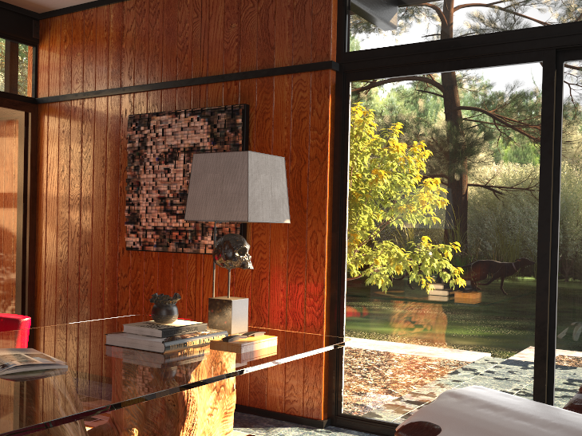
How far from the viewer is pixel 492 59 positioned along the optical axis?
3.48 metres

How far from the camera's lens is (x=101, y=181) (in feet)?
15.4

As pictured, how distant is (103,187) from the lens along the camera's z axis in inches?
184

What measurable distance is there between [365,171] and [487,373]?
1.19 meters

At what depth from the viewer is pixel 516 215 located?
134 inches

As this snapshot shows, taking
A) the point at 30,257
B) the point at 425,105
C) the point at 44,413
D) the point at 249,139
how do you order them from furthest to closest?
the point at 30,257 > the point at 249,139 > the point at 425,105 > the point at 44,413

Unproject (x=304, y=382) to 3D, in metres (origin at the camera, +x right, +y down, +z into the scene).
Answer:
(0.07, 0.91, 3.86)

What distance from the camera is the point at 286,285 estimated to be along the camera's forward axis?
12.9 ft

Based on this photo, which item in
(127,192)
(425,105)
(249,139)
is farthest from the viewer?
(127,192)

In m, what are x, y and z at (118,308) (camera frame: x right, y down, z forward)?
(-1.14, 0.60, 4.59)

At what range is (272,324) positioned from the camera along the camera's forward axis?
13.1 ft

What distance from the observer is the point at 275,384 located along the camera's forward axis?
13.0 feet

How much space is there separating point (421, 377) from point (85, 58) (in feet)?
10.0

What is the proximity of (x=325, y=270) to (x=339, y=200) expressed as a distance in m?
0.39

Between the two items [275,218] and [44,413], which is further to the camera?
[275,218]

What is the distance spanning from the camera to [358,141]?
12.6 ft

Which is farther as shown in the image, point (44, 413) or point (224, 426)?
point (224, 426)

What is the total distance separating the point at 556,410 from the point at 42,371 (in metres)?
1.51

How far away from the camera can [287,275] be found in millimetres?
3938

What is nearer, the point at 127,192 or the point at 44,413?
the point at 44,413

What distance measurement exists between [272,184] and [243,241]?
0.26 m

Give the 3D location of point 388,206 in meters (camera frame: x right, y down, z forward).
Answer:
(0.51, -0.06, 3.73)

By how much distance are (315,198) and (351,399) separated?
1.10 meters
